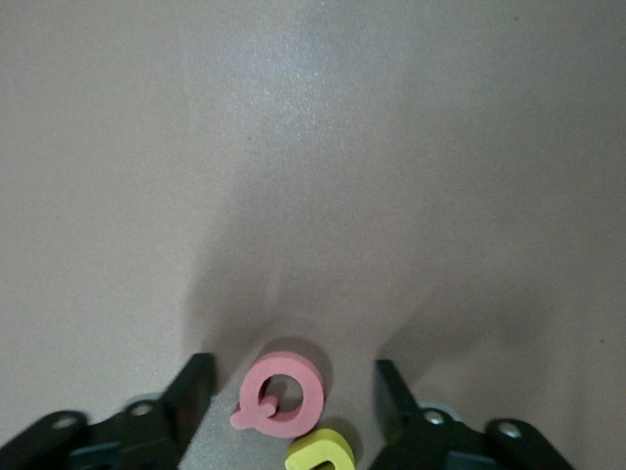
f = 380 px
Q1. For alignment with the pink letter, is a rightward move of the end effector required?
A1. no

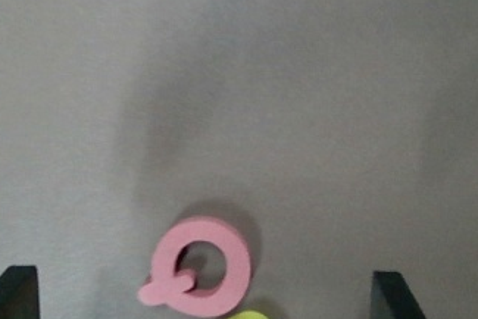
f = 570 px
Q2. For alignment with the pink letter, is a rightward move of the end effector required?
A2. no

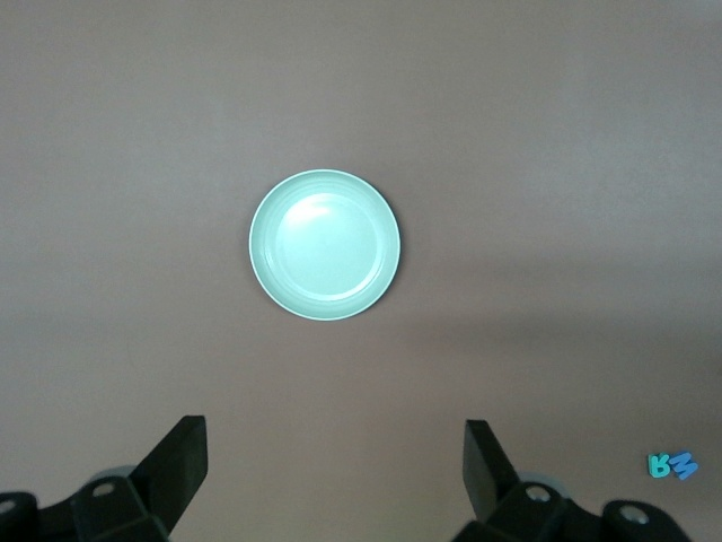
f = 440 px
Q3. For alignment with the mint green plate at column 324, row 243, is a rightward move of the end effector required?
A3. no

